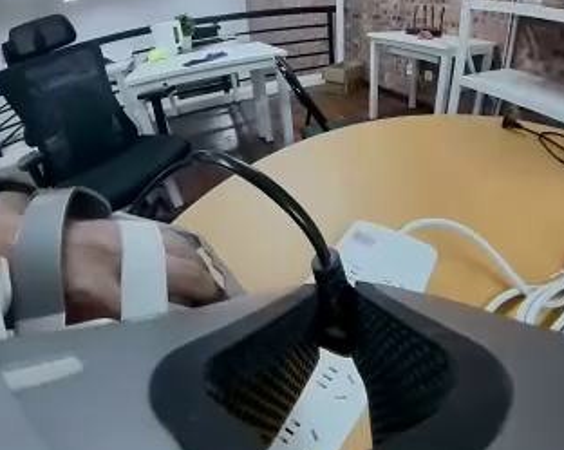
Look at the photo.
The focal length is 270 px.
Relative to the camera, the spot at (201, 127) is deeper than the black plug located at (331, 300) by 96 inches.
Subtracting the depth of the spot at (447, 210) from that of the spot at (299, 9) gives 85 inches.
The distance from the camera to the spot at (404, 58) is 82 inches.
The distance from the camera to the spot at (458, 125) is 18 inches.
